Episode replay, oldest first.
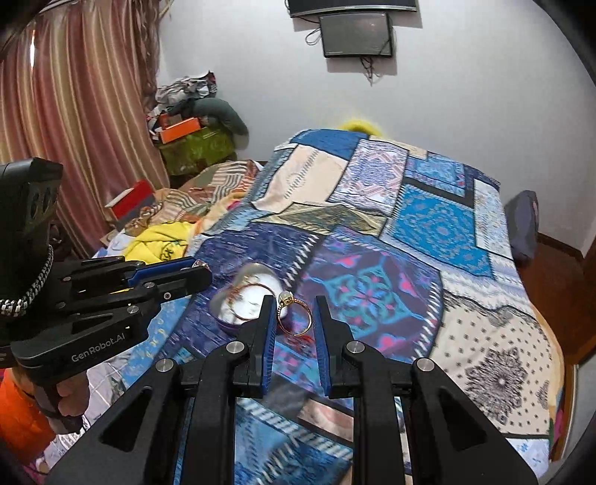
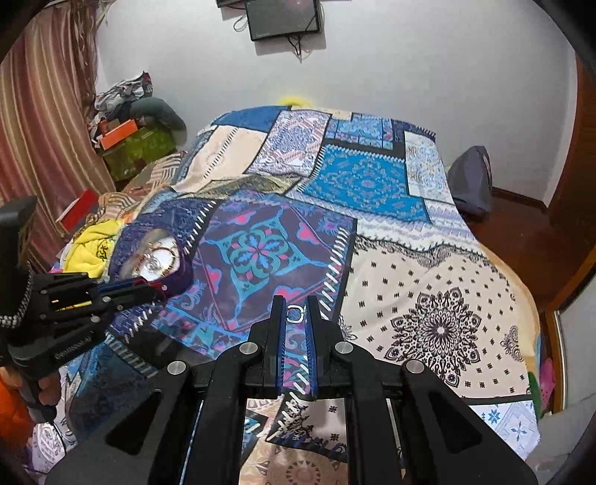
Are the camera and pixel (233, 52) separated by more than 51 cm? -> yes
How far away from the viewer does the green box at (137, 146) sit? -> 122.4 cm
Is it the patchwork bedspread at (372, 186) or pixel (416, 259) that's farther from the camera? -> the patchwork bedspread at (372, 186)
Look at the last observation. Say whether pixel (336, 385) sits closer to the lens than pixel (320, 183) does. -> yes
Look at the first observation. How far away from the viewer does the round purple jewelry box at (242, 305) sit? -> 28.3 cm
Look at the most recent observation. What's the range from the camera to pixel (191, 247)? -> 30.1 cm
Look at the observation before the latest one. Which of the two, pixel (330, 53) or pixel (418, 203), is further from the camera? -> pixel (330, 53)
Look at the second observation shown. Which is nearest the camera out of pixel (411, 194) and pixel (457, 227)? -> pixel (457, 227)
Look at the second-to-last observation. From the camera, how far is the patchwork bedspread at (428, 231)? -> 45.8 cm
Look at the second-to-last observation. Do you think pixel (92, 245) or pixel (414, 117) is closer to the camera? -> pixel (414, 117)
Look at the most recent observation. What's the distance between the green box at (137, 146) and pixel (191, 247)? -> 147.7 cm
